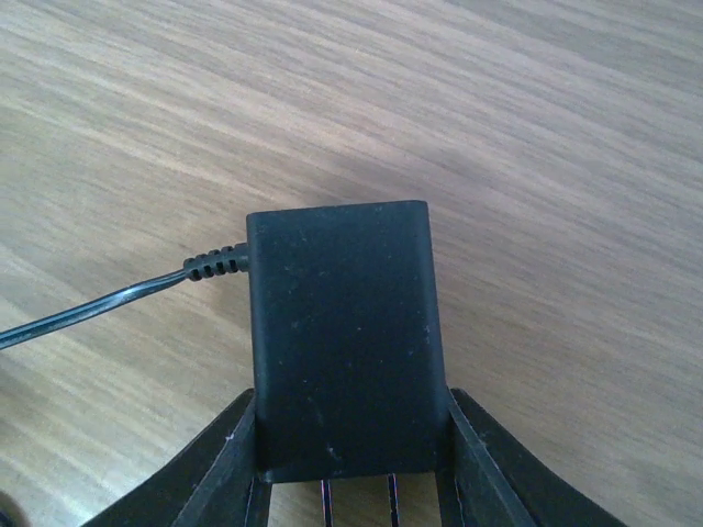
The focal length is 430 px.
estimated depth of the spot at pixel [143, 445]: 4.1 inches
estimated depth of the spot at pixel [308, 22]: 4.6 inches
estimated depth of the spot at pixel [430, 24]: 4.5 inches
